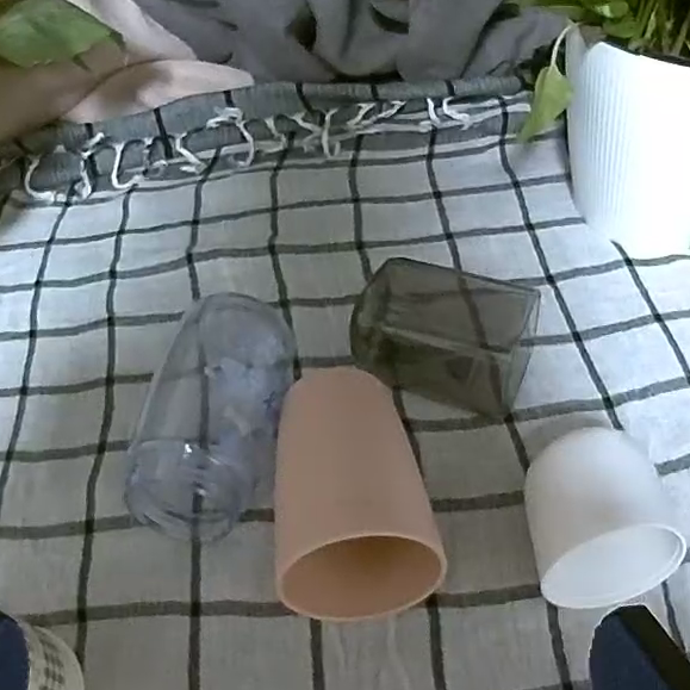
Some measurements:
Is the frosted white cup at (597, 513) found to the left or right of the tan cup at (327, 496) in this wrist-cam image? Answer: right
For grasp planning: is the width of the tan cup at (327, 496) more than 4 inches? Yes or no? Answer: no
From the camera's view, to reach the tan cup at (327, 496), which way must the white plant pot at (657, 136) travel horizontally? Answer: left
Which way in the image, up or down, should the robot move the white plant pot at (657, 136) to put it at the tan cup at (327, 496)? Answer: down
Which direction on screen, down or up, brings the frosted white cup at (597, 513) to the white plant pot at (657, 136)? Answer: up
